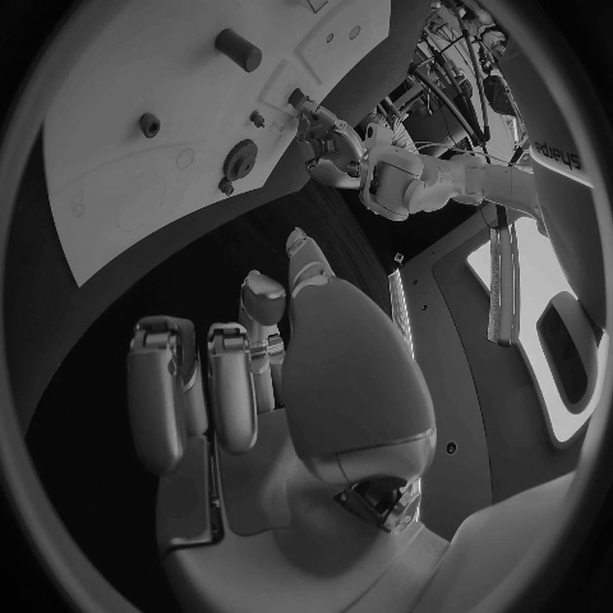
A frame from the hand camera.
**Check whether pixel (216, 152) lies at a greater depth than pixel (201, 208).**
nope

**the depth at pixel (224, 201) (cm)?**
30.1

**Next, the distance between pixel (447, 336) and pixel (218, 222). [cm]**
196.2

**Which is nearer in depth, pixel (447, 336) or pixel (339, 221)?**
pixel (447, 336)

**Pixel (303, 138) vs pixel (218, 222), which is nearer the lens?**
pixel (303, 138)

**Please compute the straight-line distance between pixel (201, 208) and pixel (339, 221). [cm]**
199.6

